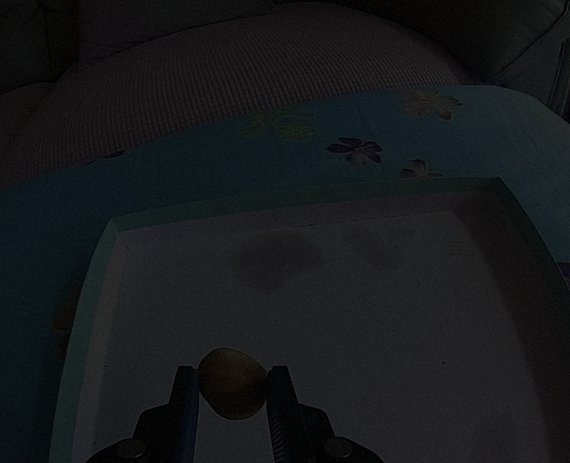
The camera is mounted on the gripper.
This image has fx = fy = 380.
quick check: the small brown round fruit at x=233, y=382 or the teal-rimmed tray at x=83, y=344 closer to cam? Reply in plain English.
The small brown round fruit, by the look of it.

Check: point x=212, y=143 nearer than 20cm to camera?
Nope.

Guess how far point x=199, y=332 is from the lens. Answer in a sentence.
It's about 21.2cm away.

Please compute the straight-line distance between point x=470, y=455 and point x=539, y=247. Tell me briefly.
Around 14.0cm.

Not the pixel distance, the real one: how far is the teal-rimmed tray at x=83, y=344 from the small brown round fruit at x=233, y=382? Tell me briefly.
About 12.6cm.

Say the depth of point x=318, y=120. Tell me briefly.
36.8cm, roughly.

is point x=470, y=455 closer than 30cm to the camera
Yep.

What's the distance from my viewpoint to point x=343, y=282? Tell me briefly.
23.2cm.

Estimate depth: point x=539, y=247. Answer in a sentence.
The depth is 21.1cm.

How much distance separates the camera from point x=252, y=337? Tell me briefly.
Estimated at 20.9cm.

